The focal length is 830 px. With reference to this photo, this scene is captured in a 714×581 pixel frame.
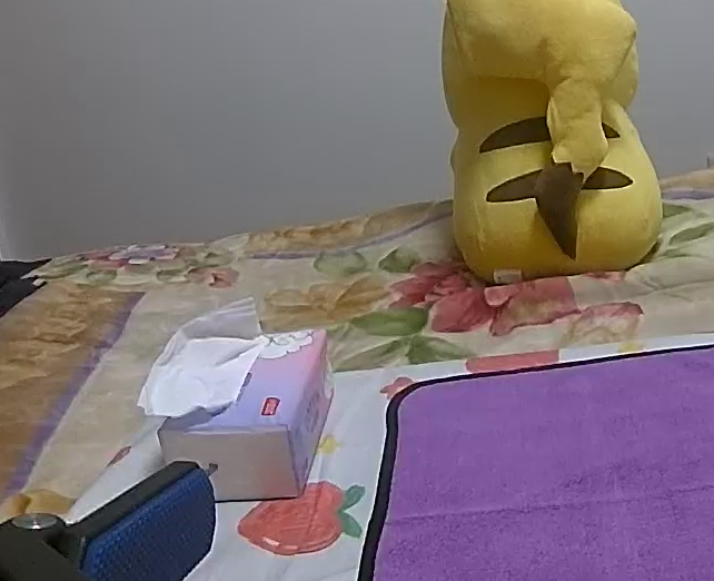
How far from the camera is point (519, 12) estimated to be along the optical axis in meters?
0.79

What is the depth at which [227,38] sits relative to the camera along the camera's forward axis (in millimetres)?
1824

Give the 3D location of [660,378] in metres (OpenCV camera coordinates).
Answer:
(0.223, 0.067, 0.583)

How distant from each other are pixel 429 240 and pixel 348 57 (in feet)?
2.96

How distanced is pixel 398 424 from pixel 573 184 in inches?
13.89

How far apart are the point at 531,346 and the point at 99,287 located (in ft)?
1.86

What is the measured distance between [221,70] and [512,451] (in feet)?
4.96

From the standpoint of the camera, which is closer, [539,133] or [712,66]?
[539,133]

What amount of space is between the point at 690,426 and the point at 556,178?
36.1 centimetres

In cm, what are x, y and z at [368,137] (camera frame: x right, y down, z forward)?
(2.3, -34.8, 187.4)

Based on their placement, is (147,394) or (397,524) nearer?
(397,524)

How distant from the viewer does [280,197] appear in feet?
6.37

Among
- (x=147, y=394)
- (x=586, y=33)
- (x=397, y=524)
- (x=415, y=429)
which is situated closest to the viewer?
(x=397, y=524)

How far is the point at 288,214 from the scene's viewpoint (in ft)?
6.40

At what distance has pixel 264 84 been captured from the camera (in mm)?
1853

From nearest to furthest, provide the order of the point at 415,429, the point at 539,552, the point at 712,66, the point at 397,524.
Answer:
the point at 539,552 < the point at 397,524 < the point at 415,429 < the point at 712,66

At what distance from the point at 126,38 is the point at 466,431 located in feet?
5.18

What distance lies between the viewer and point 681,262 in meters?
0.84

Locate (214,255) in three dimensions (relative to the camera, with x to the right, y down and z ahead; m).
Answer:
(-0.197, -0.047, 1.131)

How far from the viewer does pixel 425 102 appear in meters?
1.84

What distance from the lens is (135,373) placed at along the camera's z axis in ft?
2.61

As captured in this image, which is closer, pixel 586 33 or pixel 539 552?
pixel 539 552

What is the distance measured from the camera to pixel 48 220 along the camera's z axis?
6.628ft
